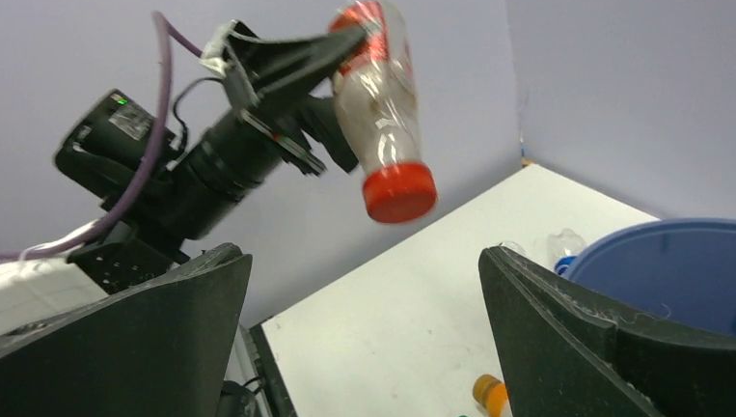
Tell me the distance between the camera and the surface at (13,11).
approx. 49.9cm
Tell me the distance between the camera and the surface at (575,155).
approx. 85.7cm
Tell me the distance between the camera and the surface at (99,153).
approx. 28.0cm
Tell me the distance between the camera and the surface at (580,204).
approx. 83.0cm
